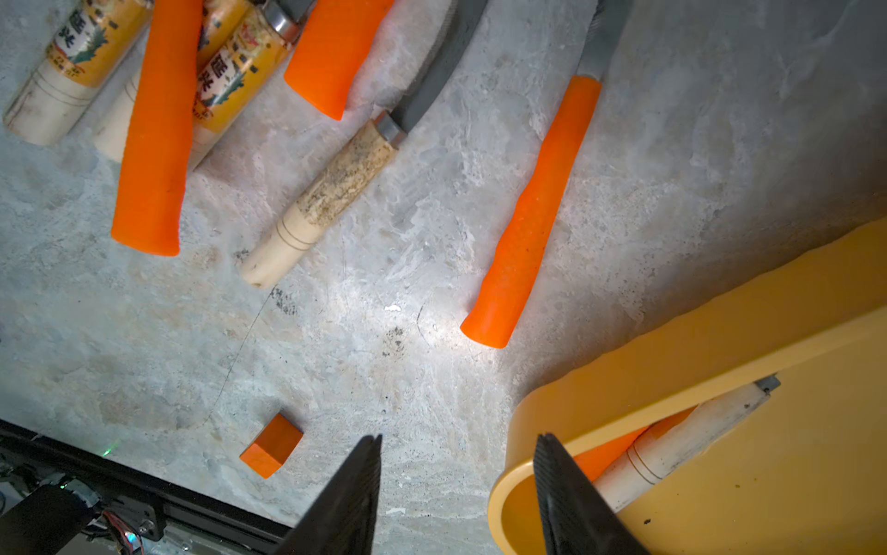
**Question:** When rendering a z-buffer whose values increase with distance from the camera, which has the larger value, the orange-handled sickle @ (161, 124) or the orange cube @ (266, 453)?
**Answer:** The orange cube.

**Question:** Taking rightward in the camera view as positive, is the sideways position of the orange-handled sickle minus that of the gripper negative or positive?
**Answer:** Negative.

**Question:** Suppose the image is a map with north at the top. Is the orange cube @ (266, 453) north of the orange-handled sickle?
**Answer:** No.

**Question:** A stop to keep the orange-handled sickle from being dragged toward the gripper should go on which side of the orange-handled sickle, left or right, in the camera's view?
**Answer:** Right.

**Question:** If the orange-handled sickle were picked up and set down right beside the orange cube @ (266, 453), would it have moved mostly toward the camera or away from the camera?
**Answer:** Away from the camera.

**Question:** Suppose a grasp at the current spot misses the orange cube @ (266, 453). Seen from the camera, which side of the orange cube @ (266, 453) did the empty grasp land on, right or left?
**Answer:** Right.

